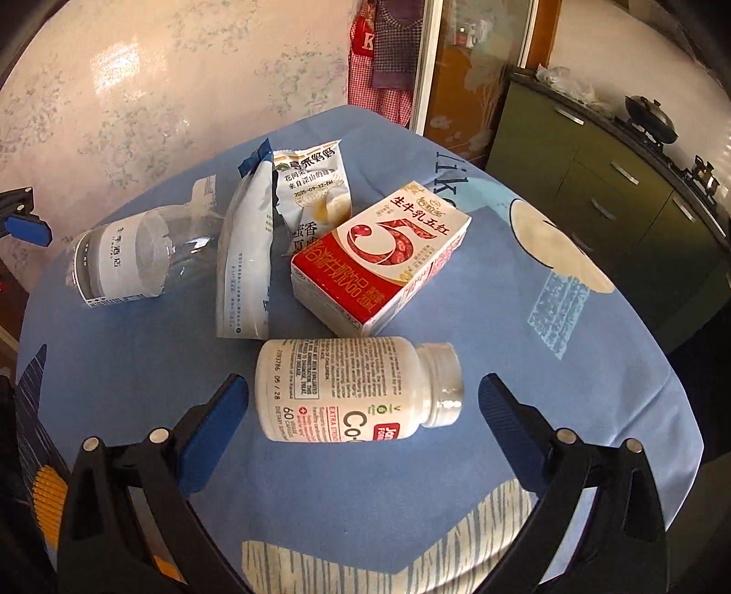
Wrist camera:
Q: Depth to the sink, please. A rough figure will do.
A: This photo doesn't show any sink.
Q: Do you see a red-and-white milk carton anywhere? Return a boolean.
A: true
